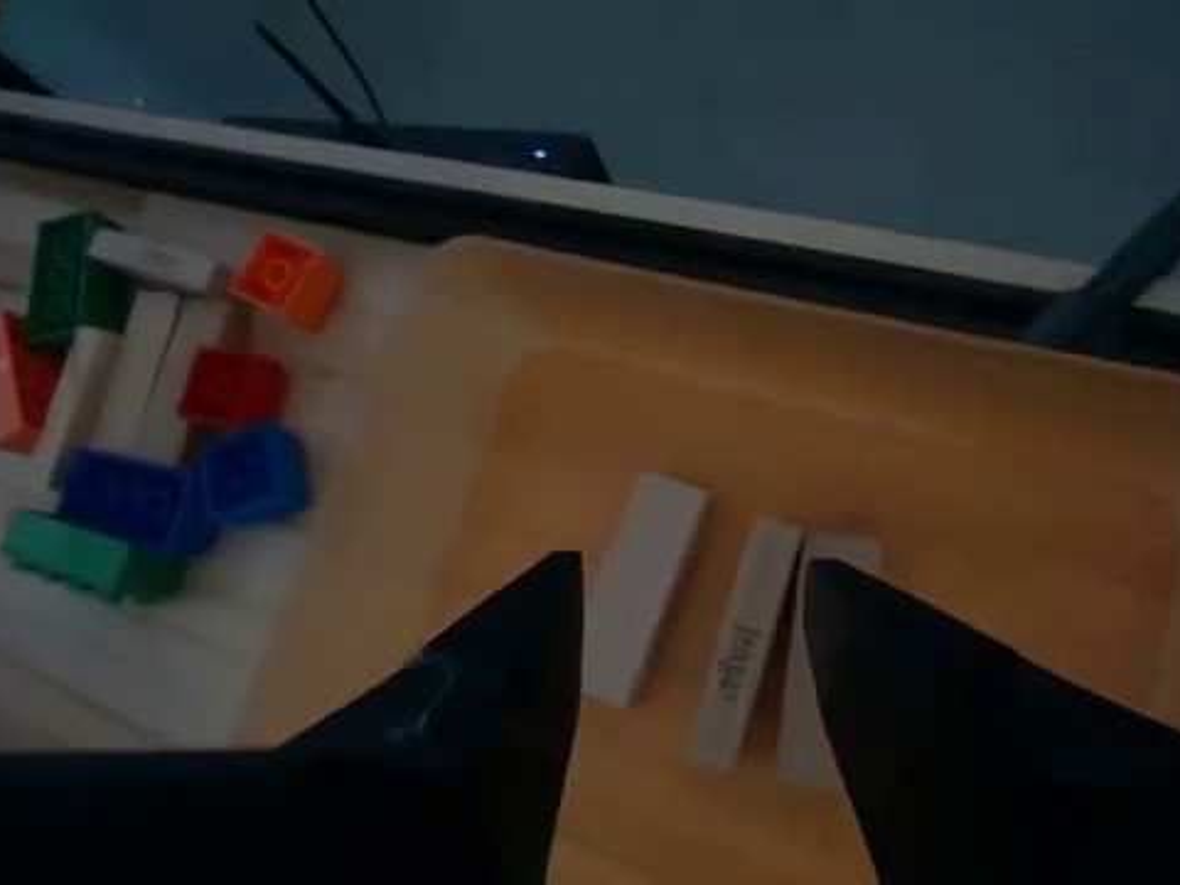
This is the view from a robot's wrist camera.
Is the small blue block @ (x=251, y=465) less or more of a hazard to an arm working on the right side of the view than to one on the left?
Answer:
less
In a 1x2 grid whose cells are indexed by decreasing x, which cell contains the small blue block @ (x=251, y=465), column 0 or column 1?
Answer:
column 1
